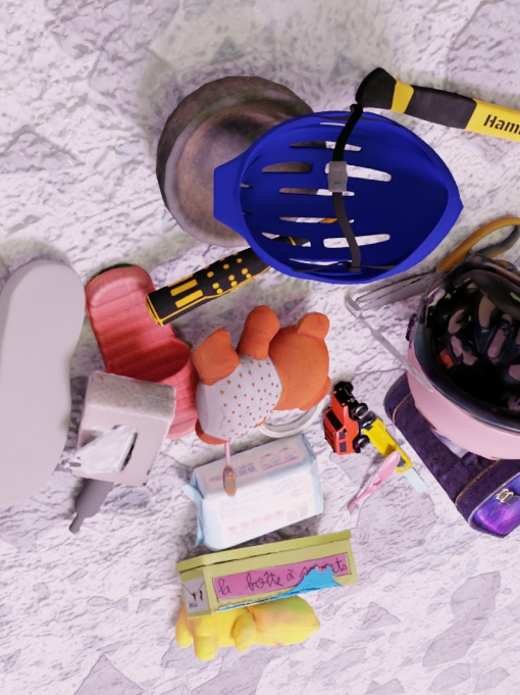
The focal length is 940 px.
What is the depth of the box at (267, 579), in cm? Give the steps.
Edge pixels: (182, 589), (352, 554)
True size ≈ 23.7 cm
Size in pixels = √((352 − 182)² + (589 − 554)²) = 174 px
Depth = focal length × true size / size in pixels = 940 × 23.7 / 174 = 128.0 cm
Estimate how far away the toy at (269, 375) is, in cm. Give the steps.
Edge pixels: (193, 367), (329, 367)
True size ≈ 15.2 cm
Size in pixels = 329 − 193 = 136 px
Depth = focal length × true size / size in pixels = 940 × 15.2 / 136 = 105.1 cm
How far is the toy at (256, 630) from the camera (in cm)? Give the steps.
Edge pixels: (175, 637), (319, 622)
True size ≈ 21.1 cm
Size in pixels = √((319 − 175)² + (637 − 622)²) = 145 px
Depth = focal length × true size / size in pixels = 940 × 21.1 / 145 = 136.8 cm
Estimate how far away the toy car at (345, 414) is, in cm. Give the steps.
Edge pixels: (343, 380), (344, 455)
True size ≈ 9.5 cm
Size in pixels = √((344 − 343)² + (455 − 380)²) = 75 px
Depth = focal length × true size / size in pixels = 940 × 9.5 / 75 = 119.1 cm
